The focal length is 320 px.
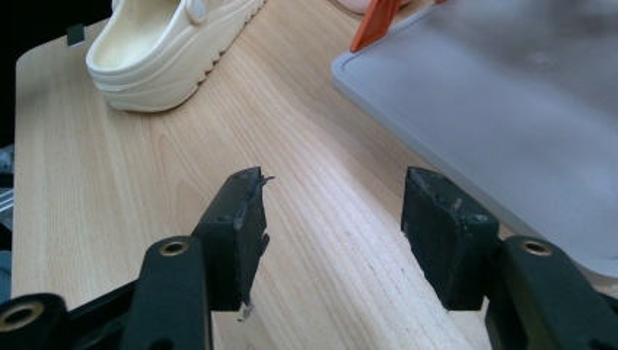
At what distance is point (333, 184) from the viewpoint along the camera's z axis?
0.725ft

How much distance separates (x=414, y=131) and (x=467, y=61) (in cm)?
9.0

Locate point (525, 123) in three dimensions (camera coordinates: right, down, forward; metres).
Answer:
(0.149, -0.035, 0.217)

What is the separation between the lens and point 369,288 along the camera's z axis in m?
0.179

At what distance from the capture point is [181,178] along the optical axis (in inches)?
9.57

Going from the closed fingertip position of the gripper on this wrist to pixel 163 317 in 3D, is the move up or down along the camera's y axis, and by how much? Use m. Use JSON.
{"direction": "down", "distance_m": 0.017}

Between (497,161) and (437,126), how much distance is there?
0.149ft

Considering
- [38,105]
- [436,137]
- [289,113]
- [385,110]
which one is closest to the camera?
[436,137]

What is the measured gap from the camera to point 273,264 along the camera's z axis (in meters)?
0.194

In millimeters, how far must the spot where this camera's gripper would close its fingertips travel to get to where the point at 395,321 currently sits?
97

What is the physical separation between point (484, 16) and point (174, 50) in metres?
0.280

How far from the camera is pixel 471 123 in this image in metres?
0.224

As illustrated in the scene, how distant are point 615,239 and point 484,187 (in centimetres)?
6.5

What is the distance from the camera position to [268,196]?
22.3 centimetres

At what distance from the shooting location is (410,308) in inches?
6.68

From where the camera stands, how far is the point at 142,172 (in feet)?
0.827

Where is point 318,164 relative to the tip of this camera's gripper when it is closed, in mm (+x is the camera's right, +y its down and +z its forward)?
(-1, -14, 120)

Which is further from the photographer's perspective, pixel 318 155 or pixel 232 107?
pixel 232 107

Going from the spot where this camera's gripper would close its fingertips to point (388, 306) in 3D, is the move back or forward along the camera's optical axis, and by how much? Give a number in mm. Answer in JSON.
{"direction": "forward", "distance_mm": 59}

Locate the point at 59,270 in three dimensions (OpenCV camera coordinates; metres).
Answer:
(-0.169, 0.065, 0.213)

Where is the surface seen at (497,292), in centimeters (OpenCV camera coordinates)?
(4.2, 2.6, 7.0)

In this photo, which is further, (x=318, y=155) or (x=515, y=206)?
(x=318, y=155)

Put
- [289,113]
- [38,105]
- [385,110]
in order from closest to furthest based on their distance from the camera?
[385,110], [289,113], [38,105]

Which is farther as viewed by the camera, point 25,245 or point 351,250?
point 25,245

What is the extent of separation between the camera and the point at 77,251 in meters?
0.219

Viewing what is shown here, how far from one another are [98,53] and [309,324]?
0.285 metres
